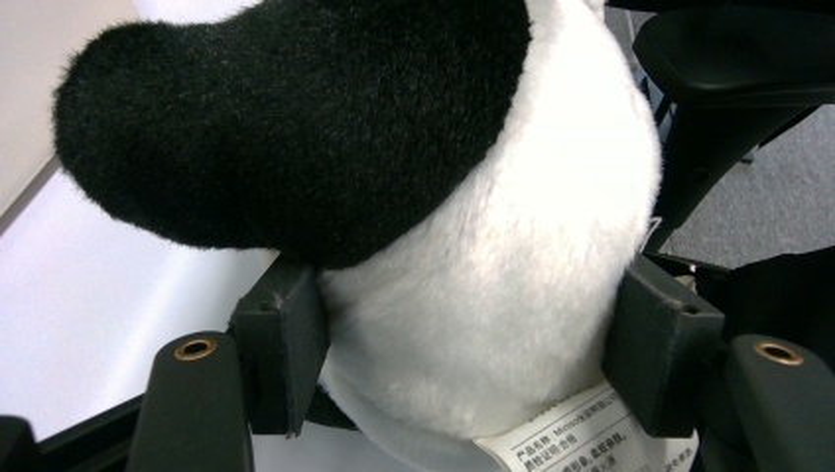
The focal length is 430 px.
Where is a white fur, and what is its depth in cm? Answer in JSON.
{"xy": [471, 309], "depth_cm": 7.7}
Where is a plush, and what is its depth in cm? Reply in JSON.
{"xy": [404, 140], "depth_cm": 6.7}
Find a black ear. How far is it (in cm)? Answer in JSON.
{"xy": [282, 128], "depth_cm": 7.5}
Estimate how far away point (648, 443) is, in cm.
8.0
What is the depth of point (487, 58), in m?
0.07
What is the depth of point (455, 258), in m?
0.08
